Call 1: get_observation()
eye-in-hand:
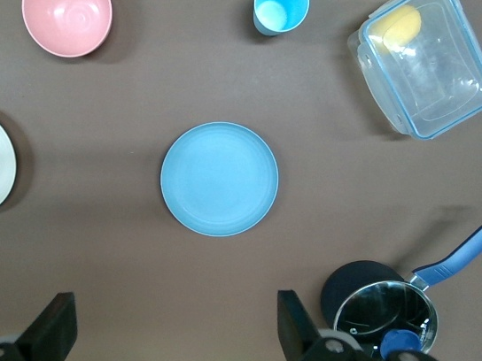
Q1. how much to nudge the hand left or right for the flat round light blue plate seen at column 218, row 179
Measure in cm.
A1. right: 4.6

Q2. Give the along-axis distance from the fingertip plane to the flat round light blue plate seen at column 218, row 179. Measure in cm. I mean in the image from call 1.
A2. 43.8

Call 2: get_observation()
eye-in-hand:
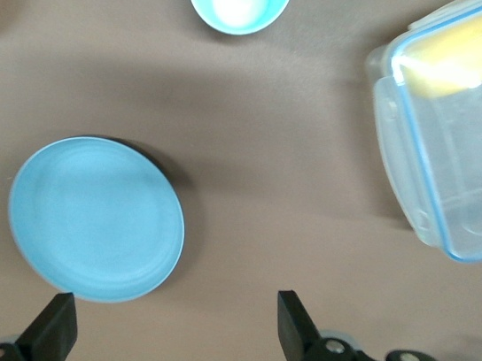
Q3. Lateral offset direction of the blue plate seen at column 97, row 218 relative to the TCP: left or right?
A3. left

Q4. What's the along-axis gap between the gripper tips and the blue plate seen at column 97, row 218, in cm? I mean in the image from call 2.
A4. 23.0

